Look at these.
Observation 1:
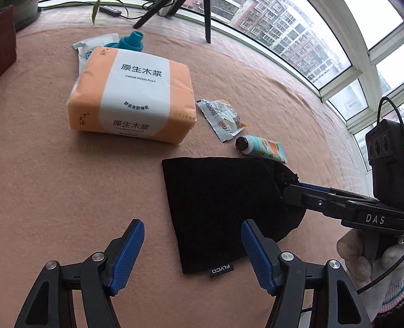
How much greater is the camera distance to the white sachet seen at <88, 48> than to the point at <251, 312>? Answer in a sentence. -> The range offset of the white sachet seen at <88, 48> beyond the point at <251, 312> is 2.4 centimeters.
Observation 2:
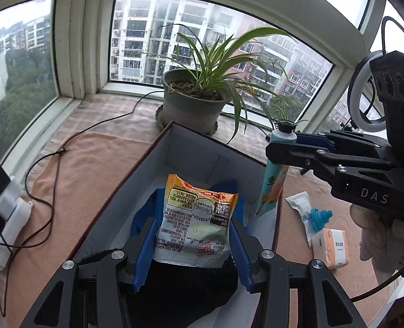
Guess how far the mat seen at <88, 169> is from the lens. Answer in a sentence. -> The mat seen at <88, 169> has a depth from the camera of 26.9 centimeters.
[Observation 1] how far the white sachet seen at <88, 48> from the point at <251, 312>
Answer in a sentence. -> The real-world distance between the white sachet seen at <88, 48> and the point at <251, 312> is approximately 38.0 centimeters.
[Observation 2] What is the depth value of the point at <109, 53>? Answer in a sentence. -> The camera is separated from the point at <109, 53> by 37.3 centimeters.
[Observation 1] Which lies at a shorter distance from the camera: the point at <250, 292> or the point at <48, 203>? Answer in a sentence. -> Checking the point at <250, 292> against the point at <48, 203>, the one with less depth is the point at <48, 203>.
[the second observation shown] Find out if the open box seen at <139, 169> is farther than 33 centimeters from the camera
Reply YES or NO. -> NO
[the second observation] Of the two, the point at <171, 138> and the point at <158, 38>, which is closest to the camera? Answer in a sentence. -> Between the point at <171, 138> and the point at <158, 38>, the one that comes first in depth is the point at <171, 138>.
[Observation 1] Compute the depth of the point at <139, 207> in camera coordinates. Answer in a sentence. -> The camera is separated from the point at <139, 207> by 13.3 centimeters.
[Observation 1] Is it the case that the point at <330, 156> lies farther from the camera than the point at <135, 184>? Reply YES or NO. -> YES
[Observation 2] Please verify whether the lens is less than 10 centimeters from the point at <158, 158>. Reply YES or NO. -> NO
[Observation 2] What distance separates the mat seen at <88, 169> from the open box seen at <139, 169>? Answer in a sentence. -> As the crow flies, the mat seen at <88, 169> to the open box seen at <139, 169> is 14.8 centimeters.
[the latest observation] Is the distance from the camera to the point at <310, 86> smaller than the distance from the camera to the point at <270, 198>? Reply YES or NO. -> NO
